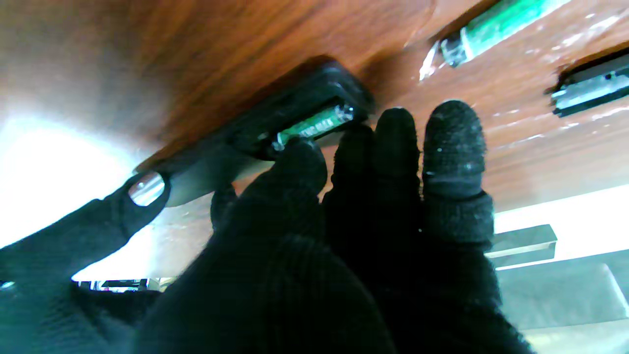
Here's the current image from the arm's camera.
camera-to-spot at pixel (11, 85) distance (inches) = 3.4
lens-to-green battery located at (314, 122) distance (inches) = 4.5
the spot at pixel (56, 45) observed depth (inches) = 3.0
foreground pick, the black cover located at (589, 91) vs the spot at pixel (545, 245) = black cover located at (589, 91)
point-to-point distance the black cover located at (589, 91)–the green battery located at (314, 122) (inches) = 5.3
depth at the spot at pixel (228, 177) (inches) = 5.9
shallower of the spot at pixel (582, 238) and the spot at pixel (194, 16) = spot at pixel (194, 16)
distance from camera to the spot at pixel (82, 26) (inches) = 2.9
